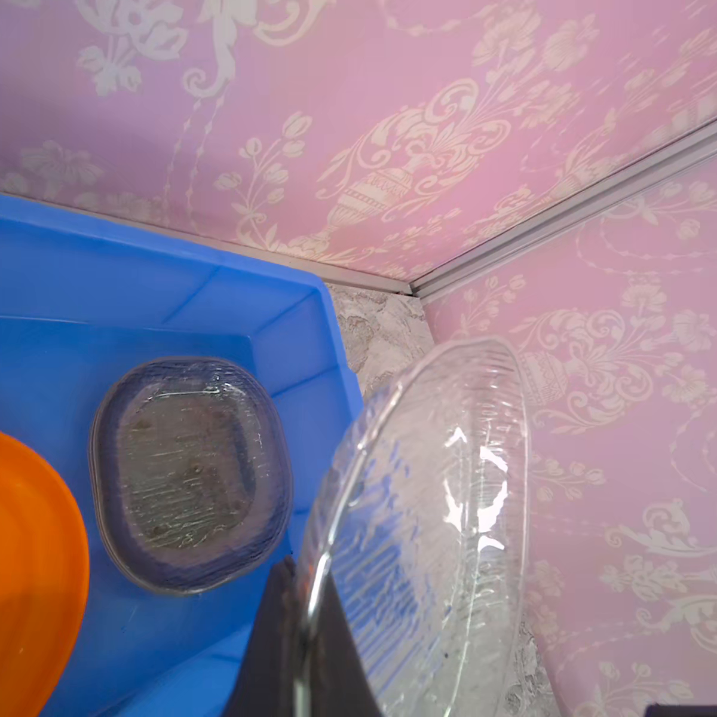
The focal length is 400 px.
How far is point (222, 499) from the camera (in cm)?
29.6
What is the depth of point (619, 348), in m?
0.571
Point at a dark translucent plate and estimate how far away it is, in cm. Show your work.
Location: (190, 466)
Endpoints: (93, 492), (286, 454)
Size in the image = √((286 - 93)² + (492 - 454)²) = 197 px
True size ≈ 14.0 cm
Depth = focal length · true size / size in the image = 400 · 14.0 / 197 = 28.4 cm
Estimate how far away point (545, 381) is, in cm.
63.3
